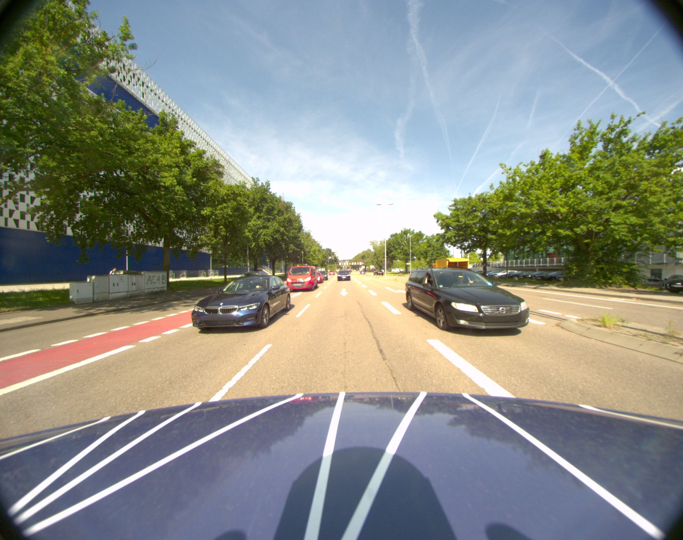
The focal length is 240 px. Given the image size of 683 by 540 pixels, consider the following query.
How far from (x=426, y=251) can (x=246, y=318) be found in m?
48.6

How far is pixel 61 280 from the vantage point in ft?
78.1

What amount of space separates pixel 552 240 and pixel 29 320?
32670mm

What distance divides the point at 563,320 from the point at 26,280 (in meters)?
37.3

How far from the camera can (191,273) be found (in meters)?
44.1

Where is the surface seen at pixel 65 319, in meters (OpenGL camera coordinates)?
(-10.79, -1.80, -9.34)

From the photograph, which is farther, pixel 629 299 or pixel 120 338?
pixel 629 299

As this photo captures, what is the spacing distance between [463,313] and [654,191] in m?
17.8

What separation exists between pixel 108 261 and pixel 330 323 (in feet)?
114

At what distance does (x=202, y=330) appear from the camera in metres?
5.94

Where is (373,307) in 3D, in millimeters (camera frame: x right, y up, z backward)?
(1308, -1478, -10239)

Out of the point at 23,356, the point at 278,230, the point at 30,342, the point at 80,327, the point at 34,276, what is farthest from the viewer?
the point at 278,230

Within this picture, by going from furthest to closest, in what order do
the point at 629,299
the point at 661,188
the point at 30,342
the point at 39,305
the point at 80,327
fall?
the point at 661,188 → the point at 629,299 → the point at 39,305 → the point at 80,327 → the point at 30,342

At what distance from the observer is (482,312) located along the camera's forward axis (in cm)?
543

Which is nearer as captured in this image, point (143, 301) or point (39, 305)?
point (39, 305)

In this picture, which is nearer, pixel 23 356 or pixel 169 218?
pixel 23 356

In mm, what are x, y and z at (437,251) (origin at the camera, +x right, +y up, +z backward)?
(19184, 4251, -48697)

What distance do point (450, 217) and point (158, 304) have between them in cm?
3063

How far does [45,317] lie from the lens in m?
9.47

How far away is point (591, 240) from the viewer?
62.3 ft

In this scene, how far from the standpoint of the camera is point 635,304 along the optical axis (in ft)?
36.3

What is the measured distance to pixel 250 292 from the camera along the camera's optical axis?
28.2 ft

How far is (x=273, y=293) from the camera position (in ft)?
24.6
